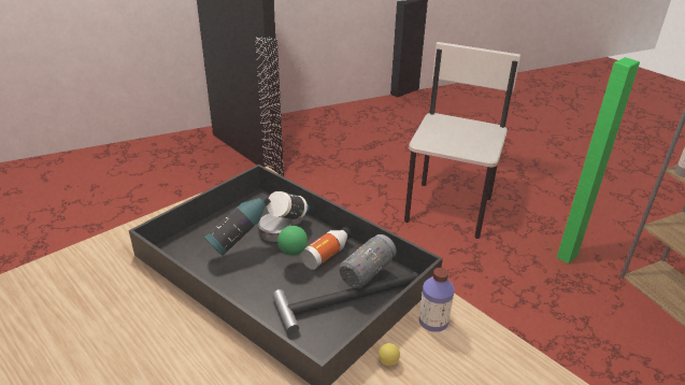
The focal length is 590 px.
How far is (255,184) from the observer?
1638 millimetres

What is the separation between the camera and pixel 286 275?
135.8cm

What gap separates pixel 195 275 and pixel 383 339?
416 millimetres

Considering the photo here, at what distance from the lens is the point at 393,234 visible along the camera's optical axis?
1374 mm

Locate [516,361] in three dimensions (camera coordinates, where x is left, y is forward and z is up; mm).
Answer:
(-349, 1159, -340)

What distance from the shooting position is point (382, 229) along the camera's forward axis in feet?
4.563

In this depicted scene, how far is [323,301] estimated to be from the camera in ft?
4.130

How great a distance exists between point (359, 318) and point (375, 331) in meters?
0.079

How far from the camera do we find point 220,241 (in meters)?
1.346

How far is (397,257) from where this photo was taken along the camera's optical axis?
139.6 centimetres

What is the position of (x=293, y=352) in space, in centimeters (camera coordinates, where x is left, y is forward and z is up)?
(9.3, 110.1, -30.0)

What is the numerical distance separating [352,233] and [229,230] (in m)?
0.306

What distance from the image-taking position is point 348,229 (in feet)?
4.728

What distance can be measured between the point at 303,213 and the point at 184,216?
0.297 m

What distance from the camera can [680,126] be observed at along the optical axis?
2.322 meters

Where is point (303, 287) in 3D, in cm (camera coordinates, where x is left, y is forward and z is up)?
(8.7, 132.6, -21.5)

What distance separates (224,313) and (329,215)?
1.303 feet
